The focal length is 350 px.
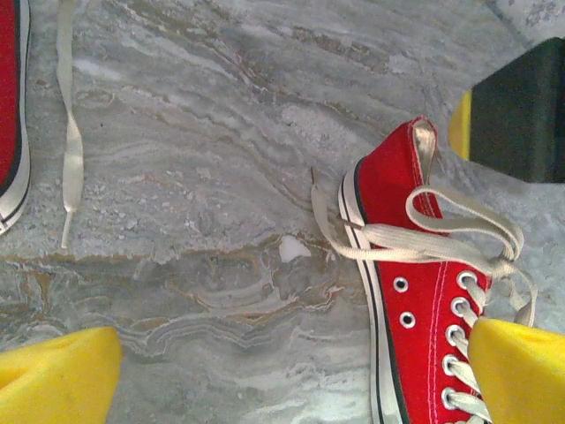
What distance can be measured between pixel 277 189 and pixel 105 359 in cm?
16.8

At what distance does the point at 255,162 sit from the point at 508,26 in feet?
2.20

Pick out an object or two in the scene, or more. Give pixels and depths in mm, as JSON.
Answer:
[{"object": "tabletop", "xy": [203, 177], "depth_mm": 224}]

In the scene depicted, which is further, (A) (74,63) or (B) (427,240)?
(A) (74,63)

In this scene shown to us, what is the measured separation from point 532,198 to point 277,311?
1.061 feet

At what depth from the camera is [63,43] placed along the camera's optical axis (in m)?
0.23

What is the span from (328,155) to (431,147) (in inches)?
3.32

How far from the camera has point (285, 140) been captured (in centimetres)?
26.8

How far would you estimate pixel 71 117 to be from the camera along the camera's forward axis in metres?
0.21

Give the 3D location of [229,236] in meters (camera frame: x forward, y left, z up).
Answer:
(0.211, 0.035, -0.014)

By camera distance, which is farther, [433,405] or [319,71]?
[319,71]

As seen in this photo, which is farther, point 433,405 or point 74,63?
point 74,63

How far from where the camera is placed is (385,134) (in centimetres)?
32.0

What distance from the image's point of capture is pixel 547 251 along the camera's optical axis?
13.01 inches

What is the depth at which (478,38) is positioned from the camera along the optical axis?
1.751 ft

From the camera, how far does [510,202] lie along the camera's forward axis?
346mm

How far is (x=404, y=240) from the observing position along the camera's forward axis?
187mm

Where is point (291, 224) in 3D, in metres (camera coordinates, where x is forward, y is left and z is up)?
(0.232, -0.003, -0.008)
